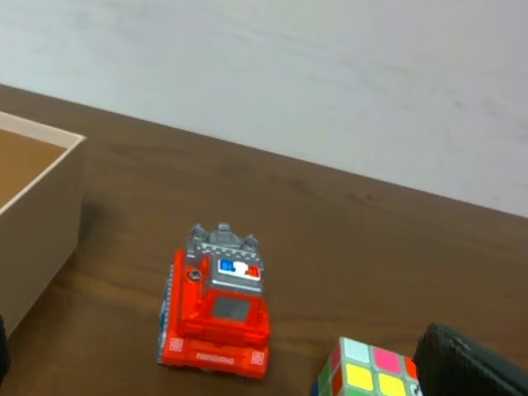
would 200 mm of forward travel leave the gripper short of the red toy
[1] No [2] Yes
[1]
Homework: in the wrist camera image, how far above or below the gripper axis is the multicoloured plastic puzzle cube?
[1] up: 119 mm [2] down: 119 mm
[2]
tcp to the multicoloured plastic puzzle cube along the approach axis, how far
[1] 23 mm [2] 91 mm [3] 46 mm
[2]
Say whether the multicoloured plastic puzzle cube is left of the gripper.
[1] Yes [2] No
[2]
